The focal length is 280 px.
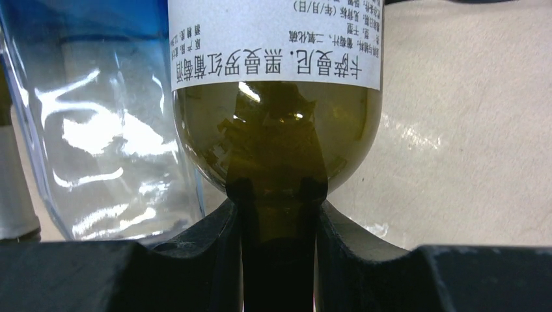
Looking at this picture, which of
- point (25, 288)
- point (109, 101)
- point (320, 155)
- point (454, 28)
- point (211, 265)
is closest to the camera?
point (25, 288)

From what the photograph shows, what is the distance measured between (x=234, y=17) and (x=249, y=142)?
3.3cm

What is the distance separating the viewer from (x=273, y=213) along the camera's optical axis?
0.099m

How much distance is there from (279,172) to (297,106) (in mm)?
22

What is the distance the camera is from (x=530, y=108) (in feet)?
0.550

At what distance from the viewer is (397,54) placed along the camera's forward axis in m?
0.166

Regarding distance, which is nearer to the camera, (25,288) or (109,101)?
(25,288)

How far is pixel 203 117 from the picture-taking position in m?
0.083

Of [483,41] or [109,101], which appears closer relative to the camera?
[483,41]

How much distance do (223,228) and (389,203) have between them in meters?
0.134

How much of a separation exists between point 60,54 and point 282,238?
16.7cm

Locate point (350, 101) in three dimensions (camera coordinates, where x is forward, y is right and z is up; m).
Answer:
(0.081, 0.020, 0.017)

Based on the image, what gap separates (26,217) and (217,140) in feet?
0.479

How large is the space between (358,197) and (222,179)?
0.379 feet

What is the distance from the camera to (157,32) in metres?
0.166

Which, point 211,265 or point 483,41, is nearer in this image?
point 211,265

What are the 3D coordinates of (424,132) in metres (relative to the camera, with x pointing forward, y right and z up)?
(0.175, 0.089, 0.017)

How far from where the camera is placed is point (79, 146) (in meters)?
0.193

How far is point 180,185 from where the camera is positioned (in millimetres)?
194

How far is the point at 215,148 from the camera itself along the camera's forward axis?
8.8 centimetres

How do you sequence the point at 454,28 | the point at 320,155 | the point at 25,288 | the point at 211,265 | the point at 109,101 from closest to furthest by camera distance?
the point at 25,288 < the point at 211,265 < the point at 320,155 < the point at 454,28 < the point at 109,101

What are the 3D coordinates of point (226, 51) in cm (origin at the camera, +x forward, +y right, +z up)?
(7.2, -1.4, 2.8)

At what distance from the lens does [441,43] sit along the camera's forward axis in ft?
0.536
